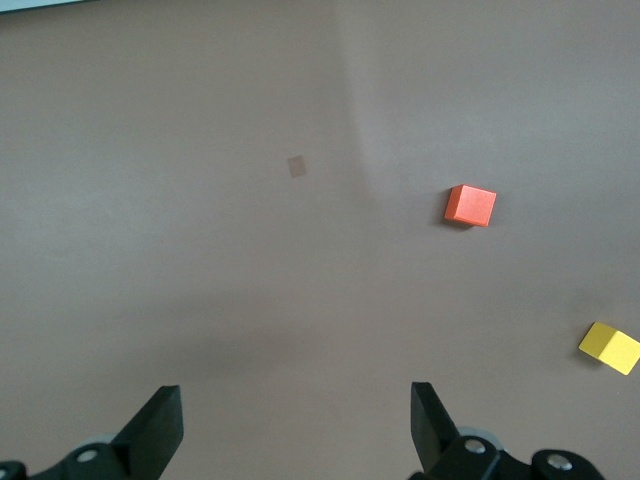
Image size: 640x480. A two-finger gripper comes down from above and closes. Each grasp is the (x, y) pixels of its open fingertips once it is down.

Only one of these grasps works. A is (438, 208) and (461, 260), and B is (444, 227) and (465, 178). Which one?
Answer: B

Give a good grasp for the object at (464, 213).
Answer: [[460, 233], [472, 180]]

